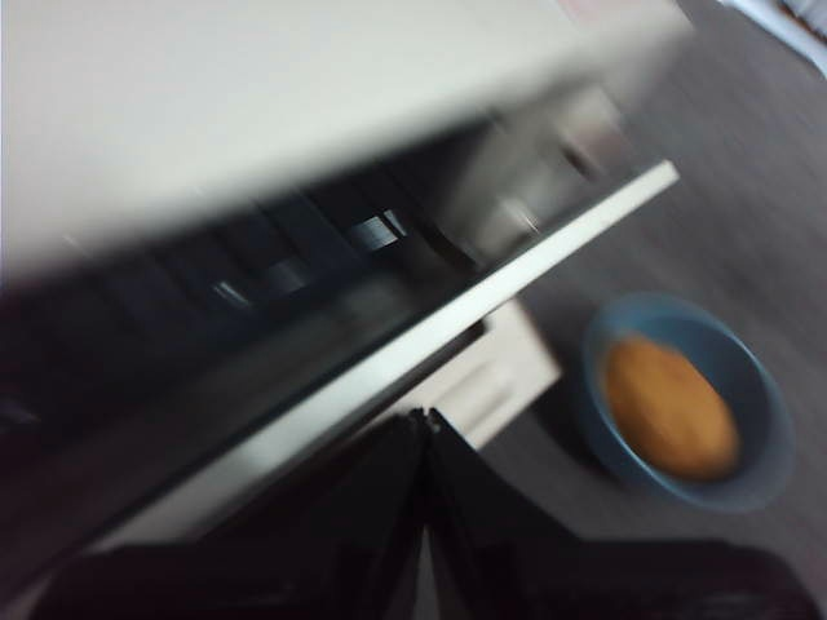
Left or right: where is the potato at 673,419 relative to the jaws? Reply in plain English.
In the photo, the potato at 673,419 is found to the right of the gripper.
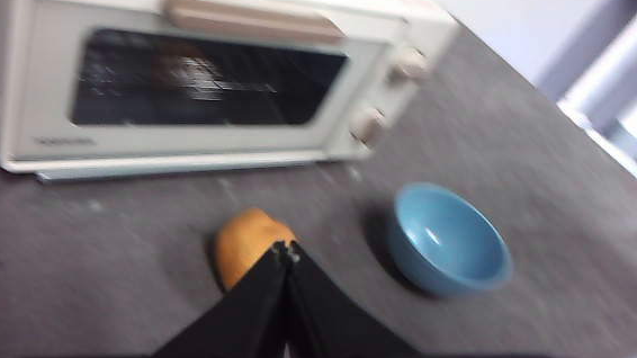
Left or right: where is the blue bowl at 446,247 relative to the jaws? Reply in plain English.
In the photo, the blue bowl at 446,247 is found to the right of the gripper.
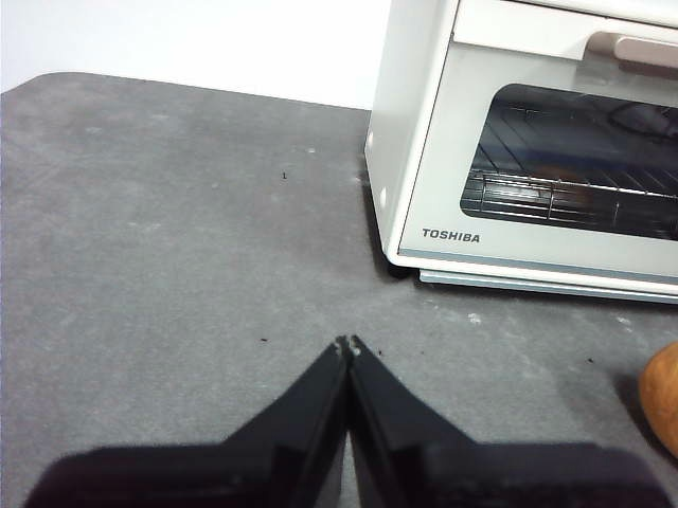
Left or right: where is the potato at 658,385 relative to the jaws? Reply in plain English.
In the photo, the potato at 658,385 is found to the right of the gripper.
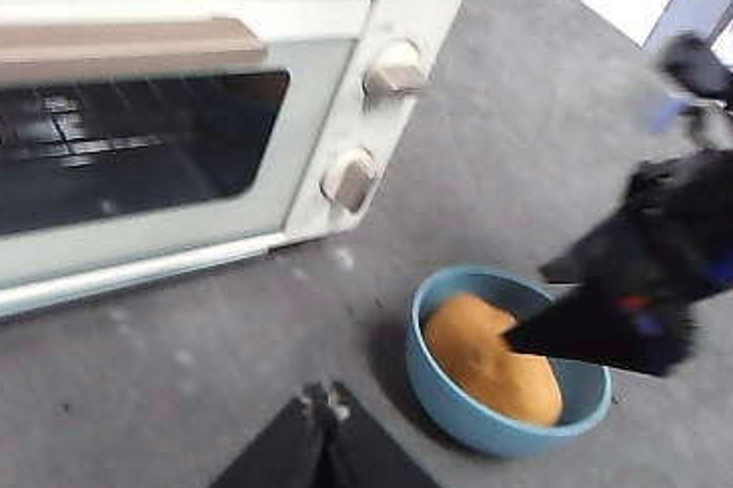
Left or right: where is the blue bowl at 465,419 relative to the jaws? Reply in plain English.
In the photo, the blue bowl at 465,419 is found to the right of the gripper.
